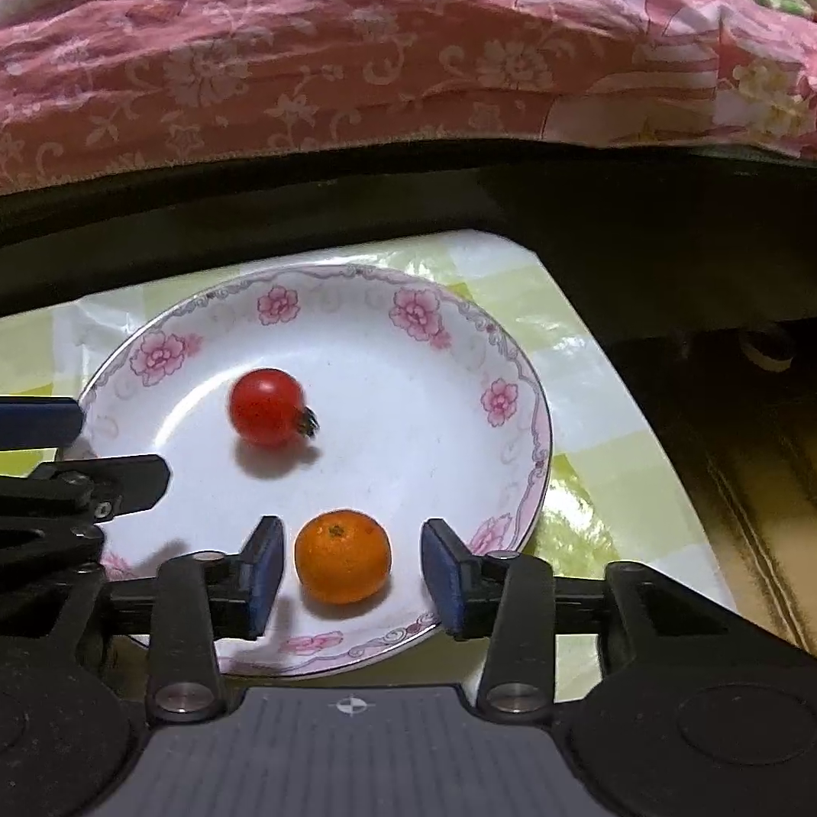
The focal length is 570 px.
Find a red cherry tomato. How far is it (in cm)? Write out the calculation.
Location: (268, 411)
Edge pixels: (256, 370), (281, 446)
Size in pixels = √((281 - 256)² + (446 - 370)²) = 80 px
Physical size ≈ 3.0 cm
Depth = focal length × physical size / size in pixels = 570 × 3.0 / 80 = 21.4 cm
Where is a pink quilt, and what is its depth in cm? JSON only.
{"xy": [128, 71], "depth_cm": 24.0}
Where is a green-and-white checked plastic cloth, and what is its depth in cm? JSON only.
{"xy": [616, 498], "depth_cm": 19.6}
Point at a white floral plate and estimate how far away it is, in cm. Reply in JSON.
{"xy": [429, 405], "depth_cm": 22.6}
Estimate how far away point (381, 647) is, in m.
0.139
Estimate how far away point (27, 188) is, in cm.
26.6
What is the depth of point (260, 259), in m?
0.310
